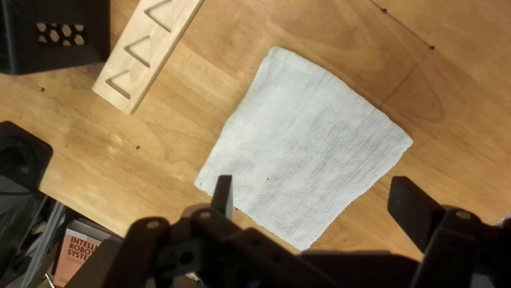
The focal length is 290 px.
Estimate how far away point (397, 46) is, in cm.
32.7
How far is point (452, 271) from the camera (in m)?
0.078
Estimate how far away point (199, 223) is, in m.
0.109
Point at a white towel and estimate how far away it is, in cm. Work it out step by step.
Location: (309, 145)
Opposite edges: (262, 225), (347, 85)
Size in pixels = √((347 − 262)² + (225 − 85)²) = 164 px
True size ≈ 22.0 cm
Depth = focal length × true size ÷ size in pixels = 290 × 22.0 ÷ 164 = 38.9 cm
